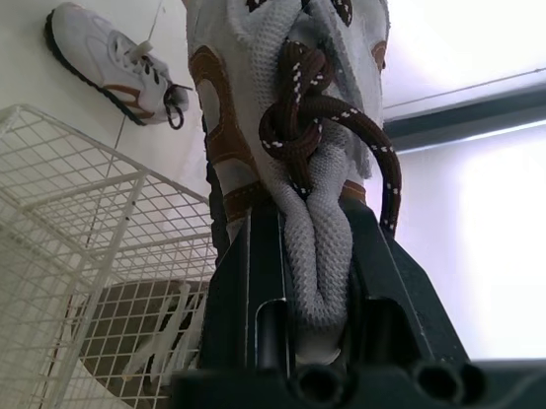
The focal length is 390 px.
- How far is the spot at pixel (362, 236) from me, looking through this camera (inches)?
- Depth: 2.7 inches.
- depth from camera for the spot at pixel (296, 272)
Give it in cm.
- Around 6.3 centimetres.
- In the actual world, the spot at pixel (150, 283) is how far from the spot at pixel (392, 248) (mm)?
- Estimated: 255 millimetres.
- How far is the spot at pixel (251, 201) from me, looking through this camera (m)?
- I'd estimate 0.080 metres.
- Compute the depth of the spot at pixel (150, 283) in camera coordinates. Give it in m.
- The depth is 0.291 metres.
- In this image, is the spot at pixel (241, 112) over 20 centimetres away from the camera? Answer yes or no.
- No
